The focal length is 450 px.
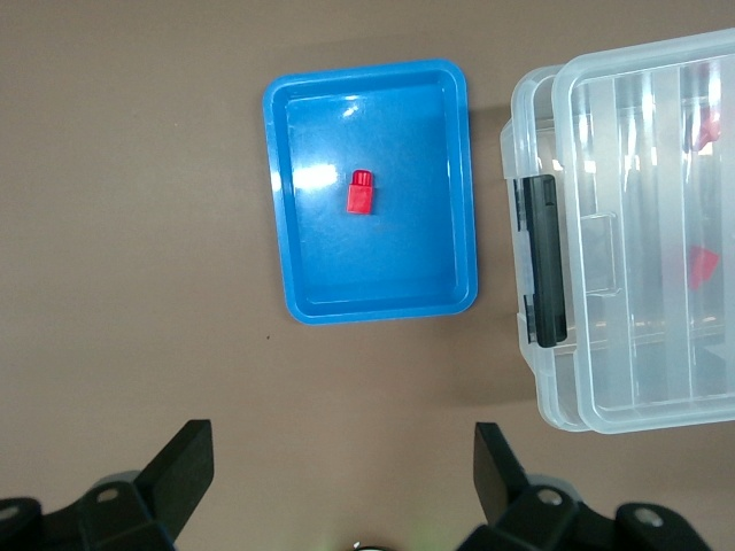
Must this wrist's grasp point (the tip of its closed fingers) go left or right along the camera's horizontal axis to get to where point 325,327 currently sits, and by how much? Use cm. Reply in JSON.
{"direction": "left", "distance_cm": 5.6}

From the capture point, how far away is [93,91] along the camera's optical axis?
60.2 cm

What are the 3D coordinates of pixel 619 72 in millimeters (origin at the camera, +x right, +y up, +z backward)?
(244, 204, -434)

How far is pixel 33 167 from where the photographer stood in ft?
2.038

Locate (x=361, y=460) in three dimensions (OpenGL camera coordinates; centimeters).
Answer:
(-1.5, -27.7, -68.0)

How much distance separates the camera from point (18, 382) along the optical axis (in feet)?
2.214

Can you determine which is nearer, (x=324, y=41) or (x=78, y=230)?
(x=324, y=41)

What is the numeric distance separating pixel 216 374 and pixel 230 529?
0.859 feet

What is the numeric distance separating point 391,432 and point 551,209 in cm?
40.4

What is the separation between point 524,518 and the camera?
0.325 ft

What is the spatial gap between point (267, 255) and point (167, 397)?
272 millimetres

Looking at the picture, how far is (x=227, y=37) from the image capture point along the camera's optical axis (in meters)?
0.586

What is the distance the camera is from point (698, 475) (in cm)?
66.6

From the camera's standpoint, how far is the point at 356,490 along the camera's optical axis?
689 millimetres

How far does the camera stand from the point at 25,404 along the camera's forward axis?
0.680m

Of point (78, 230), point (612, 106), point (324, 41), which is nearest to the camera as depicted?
point (612, 106)

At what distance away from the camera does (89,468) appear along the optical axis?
696 mm

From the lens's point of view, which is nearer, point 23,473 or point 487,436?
point 487,436

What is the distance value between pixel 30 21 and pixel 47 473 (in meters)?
0.662

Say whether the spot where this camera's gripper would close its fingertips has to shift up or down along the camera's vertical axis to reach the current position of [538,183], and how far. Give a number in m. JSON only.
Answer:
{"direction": "up", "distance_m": 0.160}

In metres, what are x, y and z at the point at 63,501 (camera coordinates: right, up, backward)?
(-0.492, -0.353, -0.706)

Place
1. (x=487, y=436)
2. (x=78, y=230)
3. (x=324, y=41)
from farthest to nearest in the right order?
(x=78, y=230) > (x=324, y=41) > (x=487, y=436)

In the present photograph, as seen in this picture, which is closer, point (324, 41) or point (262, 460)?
point (324, 41)

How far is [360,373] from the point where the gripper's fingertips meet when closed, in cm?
49.9

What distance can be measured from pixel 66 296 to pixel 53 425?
0.685 ft

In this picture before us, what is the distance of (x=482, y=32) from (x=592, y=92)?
20.0cm

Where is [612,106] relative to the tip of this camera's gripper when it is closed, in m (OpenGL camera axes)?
(0.257, 0.240, -0.286)
